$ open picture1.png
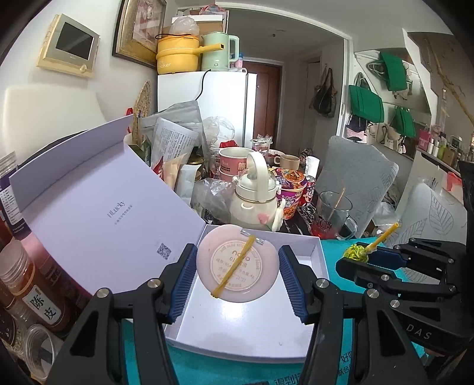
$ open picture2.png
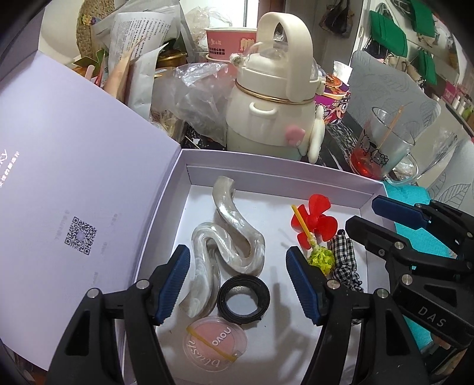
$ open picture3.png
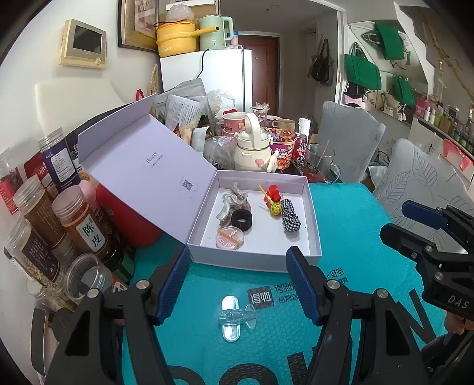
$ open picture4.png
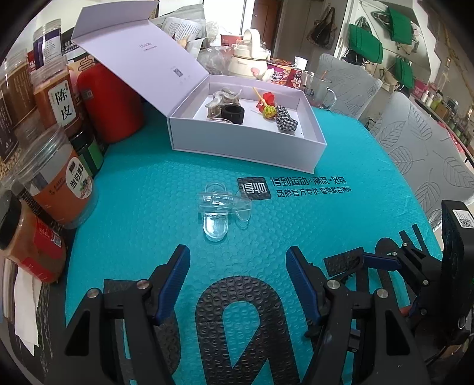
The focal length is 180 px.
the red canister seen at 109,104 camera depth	20.9 centimetres
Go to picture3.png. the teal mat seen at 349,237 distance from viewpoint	33.9 centimetres
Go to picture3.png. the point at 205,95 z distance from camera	54.4 centimetres
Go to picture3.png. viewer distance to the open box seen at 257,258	27.6 centimetres
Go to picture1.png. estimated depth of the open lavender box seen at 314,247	33.0 centimetres
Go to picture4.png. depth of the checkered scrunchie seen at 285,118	29.1 centimetres
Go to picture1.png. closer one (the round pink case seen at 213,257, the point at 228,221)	the round pink case seen at 213,257
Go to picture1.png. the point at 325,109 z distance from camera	171.3 centimetres
